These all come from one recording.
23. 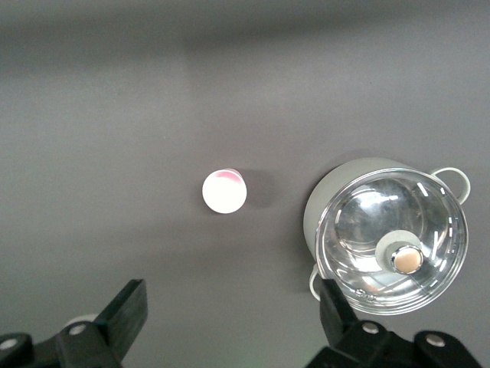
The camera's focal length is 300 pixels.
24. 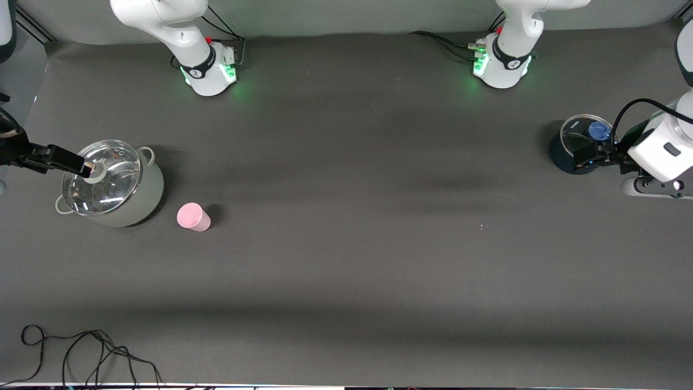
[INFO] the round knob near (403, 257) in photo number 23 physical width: 4 cm.
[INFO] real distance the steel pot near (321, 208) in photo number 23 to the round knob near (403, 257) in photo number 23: 14 cm.
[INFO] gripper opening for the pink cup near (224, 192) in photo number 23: 8 cm.
